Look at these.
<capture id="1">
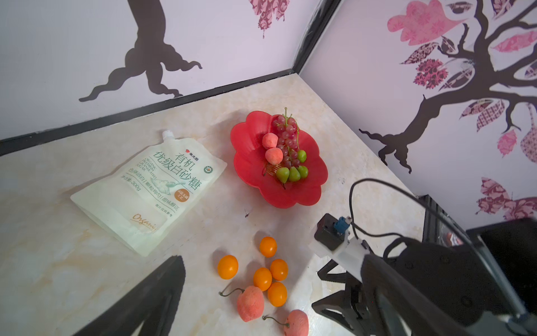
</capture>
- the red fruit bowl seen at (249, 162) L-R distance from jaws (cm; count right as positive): -4.6
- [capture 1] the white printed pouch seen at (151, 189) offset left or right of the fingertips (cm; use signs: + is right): -20.1
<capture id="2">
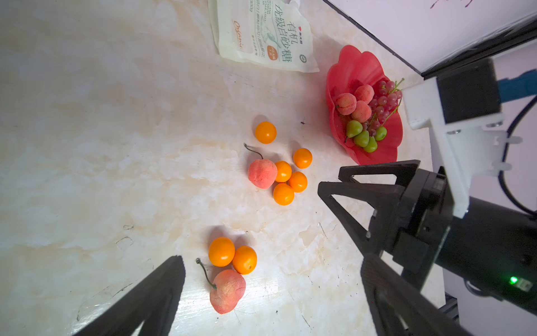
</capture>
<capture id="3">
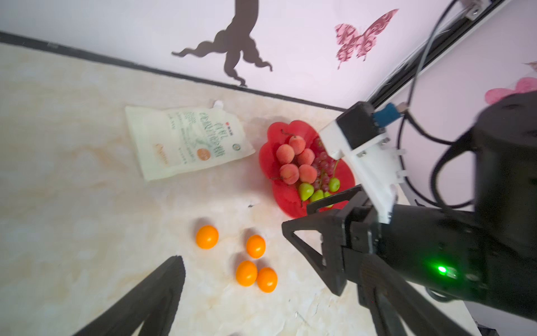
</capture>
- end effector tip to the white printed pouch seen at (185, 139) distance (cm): 31.3
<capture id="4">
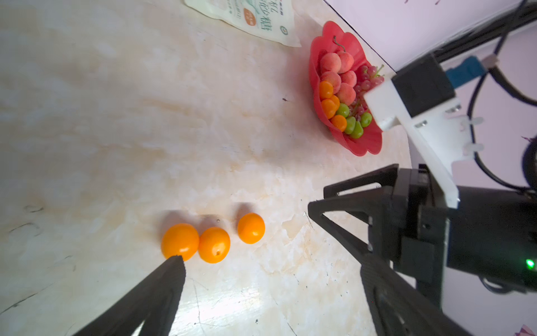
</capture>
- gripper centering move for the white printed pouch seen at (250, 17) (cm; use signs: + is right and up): (-2.8, +14.1)
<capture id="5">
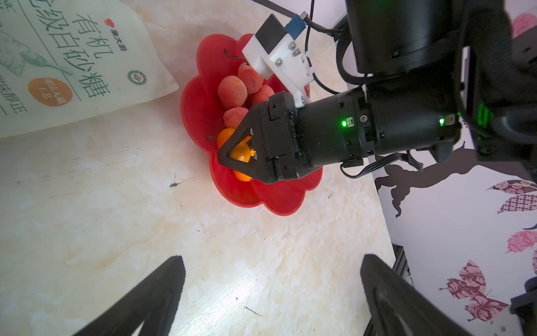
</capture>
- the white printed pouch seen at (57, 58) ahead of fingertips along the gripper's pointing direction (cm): 13.1
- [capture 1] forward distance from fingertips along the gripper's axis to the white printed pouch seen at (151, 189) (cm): 20.6
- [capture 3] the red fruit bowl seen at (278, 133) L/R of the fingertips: right
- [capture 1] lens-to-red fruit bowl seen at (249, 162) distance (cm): 44.9
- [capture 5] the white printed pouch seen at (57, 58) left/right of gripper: left
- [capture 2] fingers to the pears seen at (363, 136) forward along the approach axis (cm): 31.9
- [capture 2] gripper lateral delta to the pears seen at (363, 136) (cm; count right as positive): +20.2
